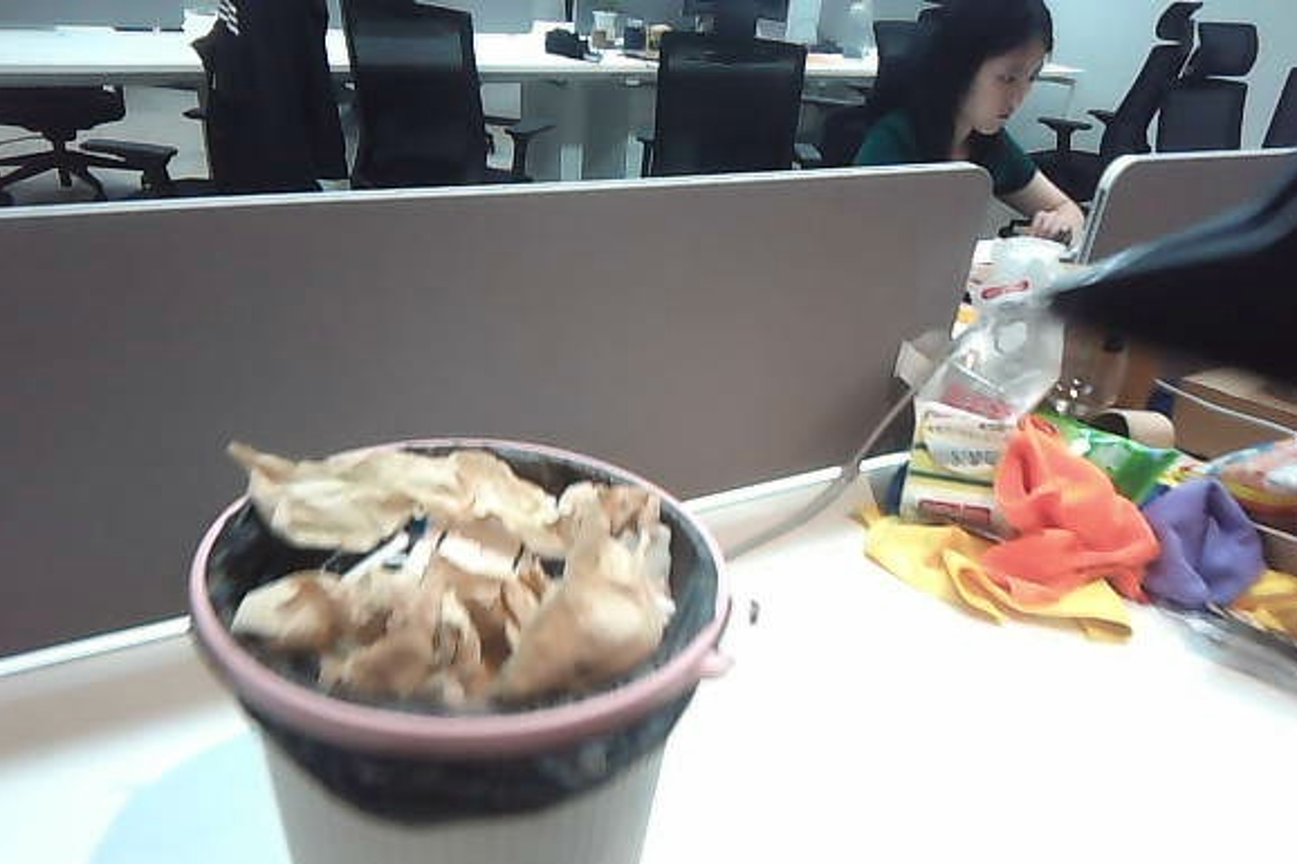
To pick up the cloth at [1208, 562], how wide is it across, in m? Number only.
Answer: 0.095
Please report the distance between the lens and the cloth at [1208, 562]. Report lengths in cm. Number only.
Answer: 98.3
